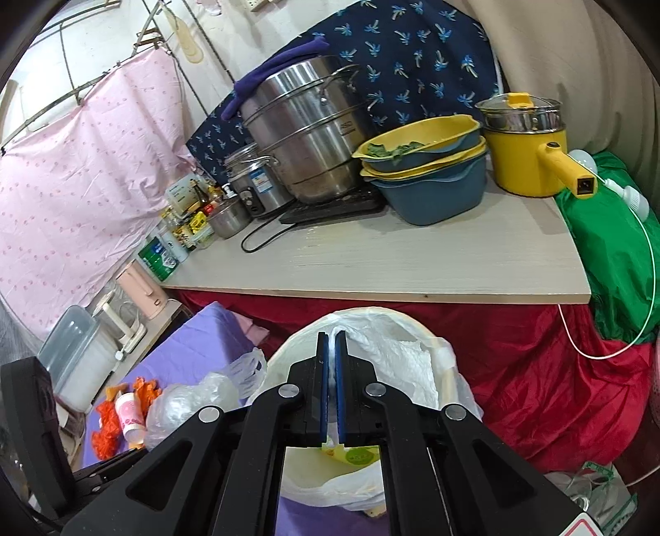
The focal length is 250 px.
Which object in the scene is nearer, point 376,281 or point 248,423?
point 248,423

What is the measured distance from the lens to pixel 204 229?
1008 millimetres

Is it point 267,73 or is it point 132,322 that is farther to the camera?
point 132,322

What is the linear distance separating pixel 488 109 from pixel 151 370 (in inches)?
36.29

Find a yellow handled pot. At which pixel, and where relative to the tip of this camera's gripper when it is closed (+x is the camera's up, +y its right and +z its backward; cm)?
(532, 157), offset (22.6, 31.7, -14.8)

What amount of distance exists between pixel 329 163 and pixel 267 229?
1.106 ft

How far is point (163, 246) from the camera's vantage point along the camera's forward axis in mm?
998

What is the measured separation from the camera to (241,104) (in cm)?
43.8

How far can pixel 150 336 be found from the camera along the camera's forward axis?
2.500 ft

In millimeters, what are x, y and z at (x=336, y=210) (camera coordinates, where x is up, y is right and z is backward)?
(145, 10, -545)

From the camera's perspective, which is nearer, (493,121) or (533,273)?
(533,273)

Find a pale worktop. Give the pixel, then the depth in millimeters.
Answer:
(412, 256), 364 millimeters

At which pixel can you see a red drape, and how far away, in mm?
[515,363], 452 mm

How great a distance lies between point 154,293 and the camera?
88.3cm

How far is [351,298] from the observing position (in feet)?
1.22

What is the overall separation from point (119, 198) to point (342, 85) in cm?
112.5

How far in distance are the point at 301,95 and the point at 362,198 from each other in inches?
9.79

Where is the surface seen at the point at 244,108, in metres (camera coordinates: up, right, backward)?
(0.372, -0.192, -0.450)

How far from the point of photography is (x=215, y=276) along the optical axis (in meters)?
0.69

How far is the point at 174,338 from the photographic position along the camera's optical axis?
23.04 inches
